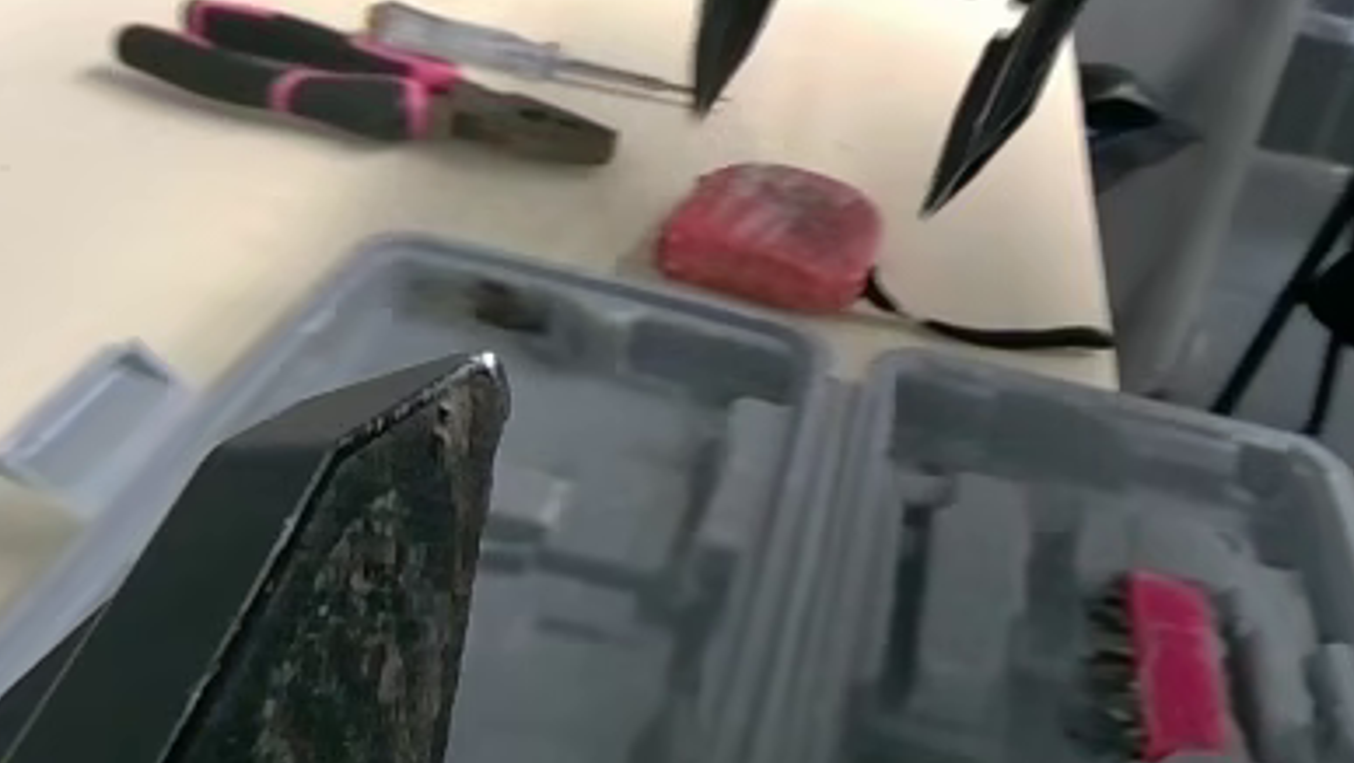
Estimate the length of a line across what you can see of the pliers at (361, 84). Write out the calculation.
Actual size: about 15.7 cm
Endpoints: (128, 26), (614, 147)
Size in pixels = sqrt((614 - 128)^2 + (147 - 26)^2) = 501 px
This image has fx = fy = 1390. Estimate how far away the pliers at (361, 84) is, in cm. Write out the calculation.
Distance from the camera = focal length * actual size / size in pixels = 1390 * 15.7 / 501 = 43.6 cm
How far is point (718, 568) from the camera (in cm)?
25.9
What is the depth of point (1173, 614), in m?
0.264
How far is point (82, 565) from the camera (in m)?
0.231
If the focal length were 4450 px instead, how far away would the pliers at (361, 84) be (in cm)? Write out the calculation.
Distance from the camera = focal length * actual size / size in pixels = 4450 * 15.7 / 501 = 139.5 cm
